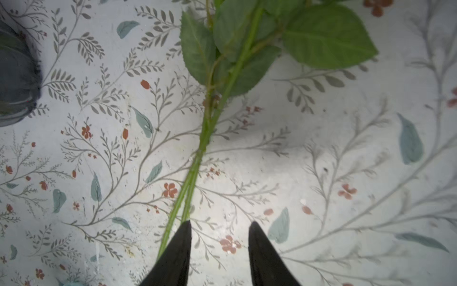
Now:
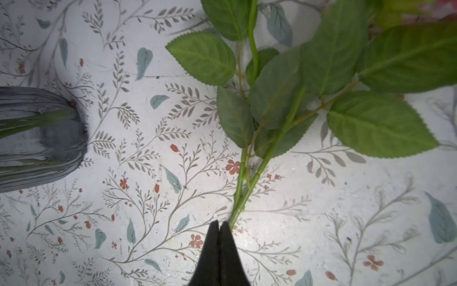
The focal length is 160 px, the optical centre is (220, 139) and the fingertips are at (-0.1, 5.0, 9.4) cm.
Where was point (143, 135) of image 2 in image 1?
[109, 71]
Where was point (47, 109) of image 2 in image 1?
out of view
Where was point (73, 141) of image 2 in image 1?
[20, 77]
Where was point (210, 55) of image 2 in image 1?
out of view
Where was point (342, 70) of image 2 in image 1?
out of view
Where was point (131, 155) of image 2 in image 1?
[94, 97]
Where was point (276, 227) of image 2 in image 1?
[254, 165]
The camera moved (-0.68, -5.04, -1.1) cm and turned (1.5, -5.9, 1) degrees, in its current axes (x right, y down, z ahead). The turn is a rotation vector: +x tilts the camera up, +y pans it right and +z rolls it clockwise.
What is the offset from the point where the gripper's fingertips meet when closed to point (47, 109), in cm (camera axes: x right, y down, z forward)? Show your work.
Match in image 1: out of view, so can't triangulate
Depth ≈ 16.9 cm
Right of the camera ≈ -18.2 cm
Down from the camera ≈ -2.9 cm
From the fingertips = (right, down, depth) - fingertips = (-18.2, -2.9, 16.9) - (-0.1, 5.0, 9.4) = (-18.1, -7.9, 7.5) cm
Between the fingers? no
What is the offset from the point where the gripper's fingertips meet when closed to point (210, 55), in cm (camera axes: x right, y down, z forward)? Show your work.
Match in image 1: out of view, so can't triangulate
Depth ≈ 11.7 cm
Right of the camera ≈ -0.7 cm
Down from the camera ≈ -5.7 cm
From the fingertips = (right, down, depth) - fingertips = (-0.7, -5.7, 11.7) - (-0.1, 5.0, 9.4) = (-0.6, -10.7, 2.3) cm
Between the fingers? no
